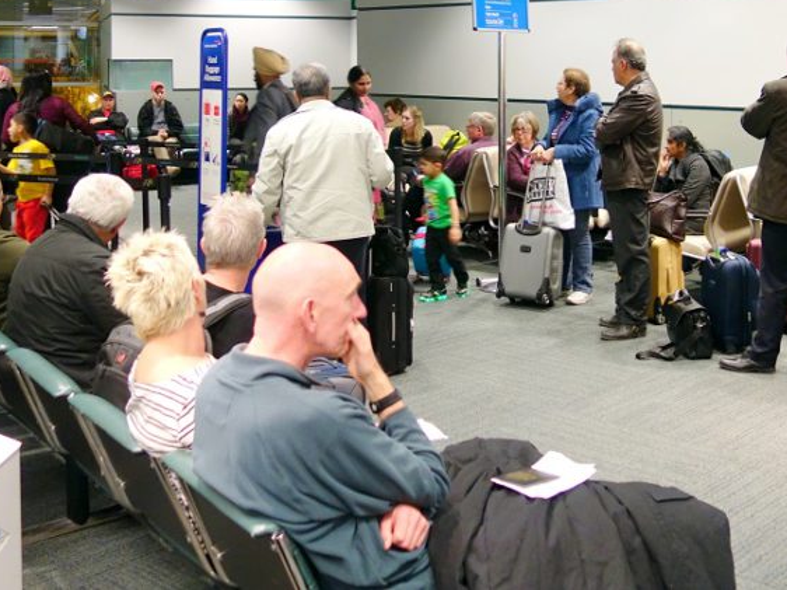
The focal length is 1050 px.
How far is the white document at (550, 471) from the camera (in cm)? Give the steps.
Edge pixels: (490, 481), (595, 469)
Physical size ≈ 25.3 cm
Size in the image = √((595 - 490)² + (481 - 469)²) = 106 px
Distance from the camera = focal length × physical size / size in the image = 1050 × 25.3 / 106 = 250.6 cm
